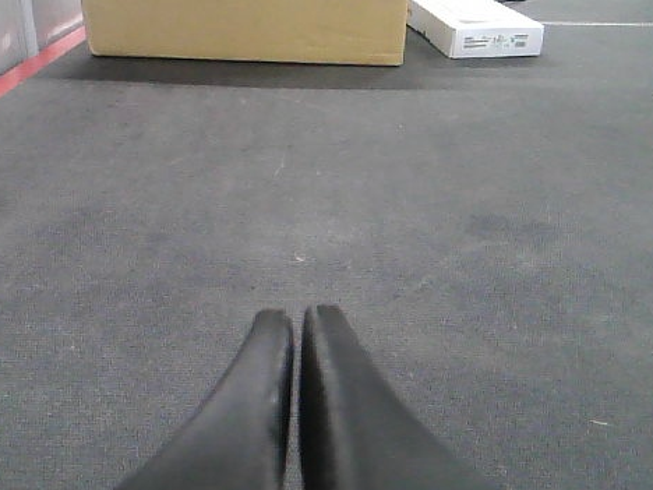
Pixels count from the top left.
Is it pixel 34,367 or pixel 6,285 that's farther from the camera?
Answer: pixel 6,285
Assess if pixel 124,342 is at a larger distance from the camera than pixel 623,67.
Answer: no
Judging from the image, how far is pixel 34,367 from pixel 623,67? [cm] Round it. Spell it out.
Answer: ninety centimetres
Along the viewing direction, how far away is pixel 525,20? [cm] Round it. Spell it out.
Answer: one hundred four centimetres
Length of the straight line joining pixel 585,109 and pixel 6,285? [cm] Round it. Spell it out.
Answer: sixty-five centimetres
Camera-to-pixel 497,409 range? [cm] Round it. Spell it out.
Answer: thirty-six centimetres
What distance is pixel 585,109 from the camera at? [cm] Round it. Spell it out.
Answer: eighty-one centimetres
